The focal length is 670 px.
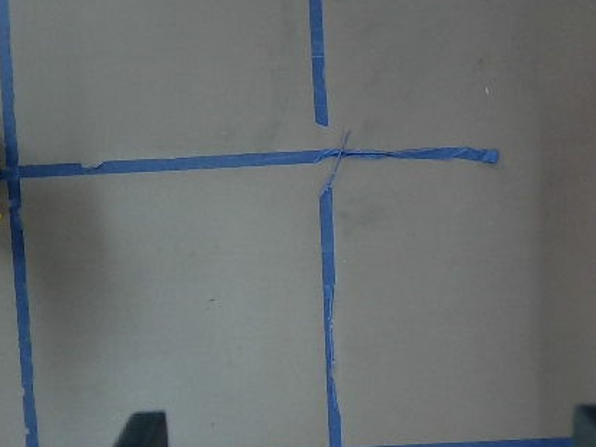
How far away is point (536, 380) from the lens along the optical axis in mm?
524

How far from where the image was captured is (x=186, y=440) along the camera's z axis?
541 millimetres

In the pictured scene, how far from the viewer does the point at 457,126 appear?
503 millimetres

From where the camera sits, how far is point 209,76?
1.660 ft

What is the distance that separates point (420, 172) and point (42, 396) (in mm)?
347

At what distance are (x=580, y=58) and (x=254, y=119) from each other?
0.830 feet

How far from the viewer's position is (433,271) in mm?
517

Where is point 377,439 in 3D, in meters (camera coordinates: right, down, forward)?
(0.063, 0.170, 0.535)

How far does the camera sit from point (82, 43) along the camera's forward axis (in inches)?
19.95

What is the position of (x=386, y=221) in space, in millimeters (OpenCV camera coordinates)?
(68, -2, 514)

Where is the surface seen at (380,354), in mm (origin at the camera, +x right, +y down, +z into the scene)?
(65, 102, 527)

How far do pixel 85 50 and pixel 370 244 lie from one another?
0.265 metres

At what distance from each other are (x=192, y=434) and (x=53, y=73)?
0.303 metres

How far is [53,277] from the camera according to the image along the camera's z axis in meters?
0.530

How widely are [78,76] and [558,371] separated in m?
0.437

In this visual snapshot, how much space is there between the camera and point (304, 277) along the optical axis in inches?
20.53

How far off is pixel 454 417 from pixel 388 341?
8.0 cm

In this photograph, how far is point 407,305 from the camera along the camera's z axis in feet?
1.710
